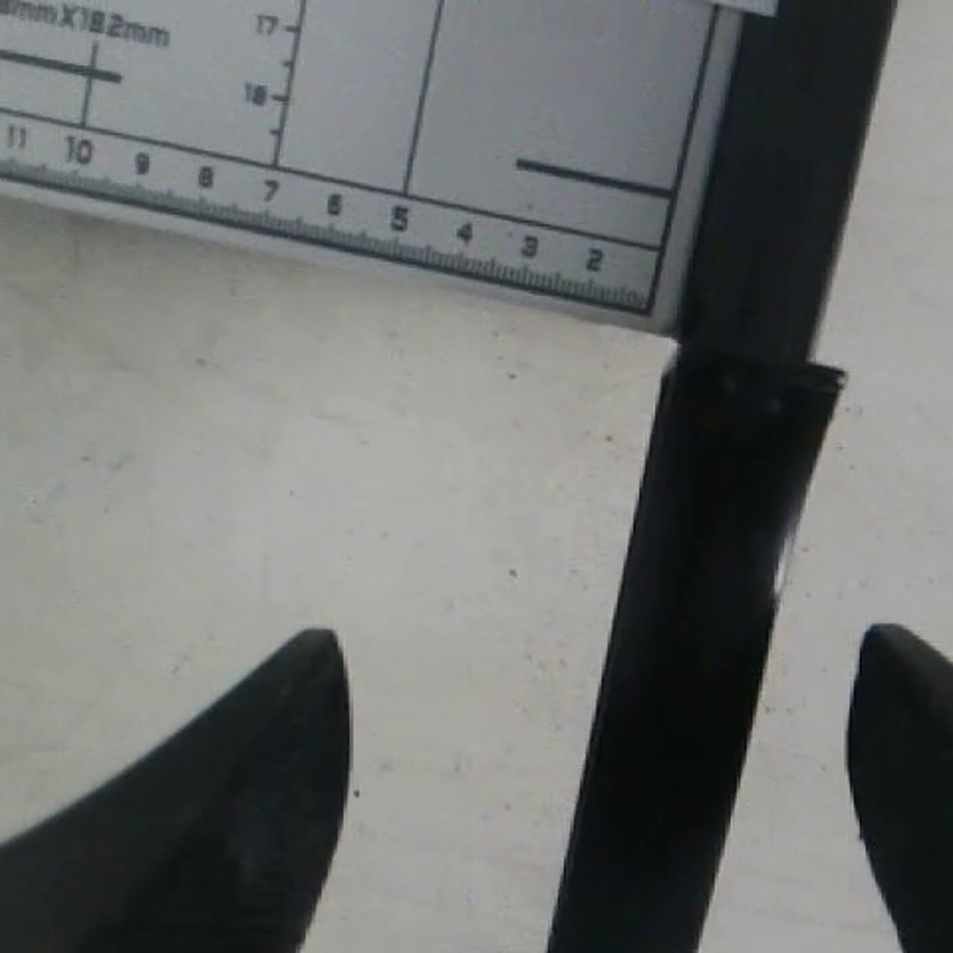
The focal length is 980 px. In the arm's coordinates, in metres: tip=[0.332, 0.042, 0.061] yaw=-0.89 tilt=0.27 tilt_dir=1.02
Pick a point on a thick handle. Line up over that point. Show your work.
Thick handle: pixel (697, 678)
Where the gripper would land: (599, 692)
Error right in the picture ≈ 0.012 m
Error up in the picture ≈ 0.005 m
Picture right, in the arm's axes = (cos(yaw), sin(yaw)) = (cos(-0.89), sin(-0.89)) = (0.629, -0.777)
Picture up, in the arm's axes = (-sin(yaw), cos(yaw)) = (0.777, 0.629)
Move = error right × picture right + error up × picture up = 0.012 × (0.629, -0.777) + 0.005 × (0.777, 0.629) = (0.011, -0.006) m
Goal = tip + move = (0.332, 0.042) + (0.011, -0.006) = (0.343, 0.036) m
Length of the move = √(0.011² + (-0.006)²) = 0.013 m
Lined up to begin with (within 0.02 m)? 0.013 < 0.02, so yes
